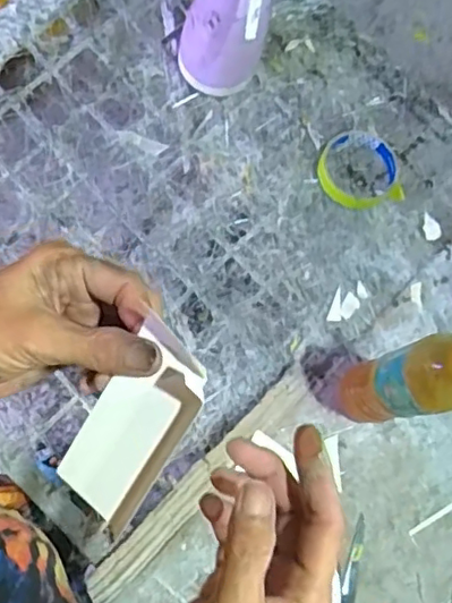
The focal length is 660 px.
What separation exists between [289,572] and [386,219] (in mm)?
503

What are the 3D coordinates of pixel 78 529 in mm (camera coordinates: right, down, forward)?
(-142, 221, 613)

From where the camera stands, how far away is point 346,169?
73.8 cm

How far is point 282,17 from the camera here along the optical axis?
768 mm

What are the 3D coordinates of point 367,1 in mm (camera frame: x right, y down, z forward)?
(345, -732, 1726)

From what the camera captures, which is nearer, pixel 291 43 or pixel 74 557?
pixel 74 557

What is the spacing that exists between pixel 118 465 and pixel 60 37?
561 mm

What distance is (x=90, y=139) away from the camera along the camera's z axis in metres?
0.706

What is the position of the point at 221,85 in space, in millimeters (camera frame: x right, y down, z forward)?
(-6, -224, 713)

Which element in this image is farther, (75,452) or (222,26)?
(222,26)

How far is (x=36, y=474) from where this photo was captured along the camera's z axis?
61.7 cm

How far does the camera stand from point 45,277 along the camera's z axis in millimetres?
313

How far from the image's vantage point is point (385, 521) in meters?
0.645

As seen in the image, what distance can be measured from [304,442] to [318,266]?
1.355 ft

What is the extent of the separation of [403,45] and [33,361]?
1.628 meters

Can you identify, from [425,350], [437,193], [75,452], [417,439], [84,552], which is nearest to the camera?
[75,452]

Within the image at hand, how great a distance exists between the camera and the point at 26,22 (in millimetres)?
715

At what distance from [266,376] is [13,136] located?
36.3cm

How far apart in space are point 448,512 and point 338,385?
16.5cm

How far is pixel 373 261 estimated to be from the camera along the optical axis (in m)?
0.718

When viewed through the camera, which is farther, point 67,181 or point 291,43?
point 291,43

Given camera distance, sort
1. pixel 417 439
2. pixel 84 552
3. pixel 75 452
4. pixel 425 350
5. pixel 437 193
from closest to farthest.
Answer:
1. pixel 75 452
2. pixel 425 350
3. pixel 84 552
4. pixel 417 439
5. pixel 437 193

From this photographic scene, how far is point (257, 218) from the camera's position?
0.717 meters
